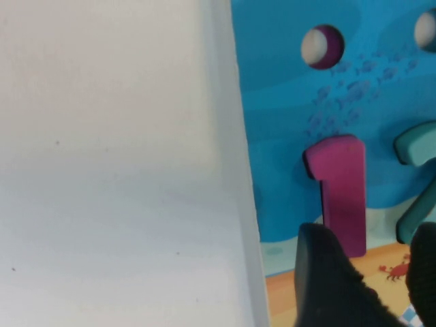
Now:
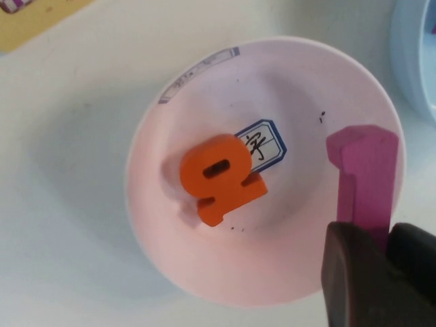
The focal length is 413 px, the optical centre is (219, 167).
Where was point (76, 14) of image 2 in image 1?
out of view
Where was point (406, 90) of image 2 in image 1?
out of view
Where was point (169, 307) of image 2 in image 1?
out of view
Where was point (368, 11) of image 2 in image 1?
out of view
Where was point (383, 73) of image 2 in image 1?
out of view
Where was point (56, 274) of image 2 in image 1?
out of view
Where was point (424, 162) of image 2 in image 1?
out of view
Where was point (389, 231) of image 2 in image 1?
on the gripper
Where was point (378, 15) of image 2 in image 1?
out of view
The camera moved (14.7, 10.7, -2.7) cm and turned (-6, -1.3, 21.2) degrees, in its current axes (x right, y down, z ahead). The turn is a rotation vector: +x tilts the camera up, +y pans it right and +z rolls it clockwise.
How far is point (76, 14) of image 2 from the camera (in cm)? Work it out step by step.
In image 1: out of view, so can't triangulate
Estimated depth ≈ 18.5 cm
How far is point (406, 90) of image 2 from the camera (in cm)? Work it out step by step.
In image 1: out of view, so can't triangulate
Estimated depth ≈ 19.4 cm
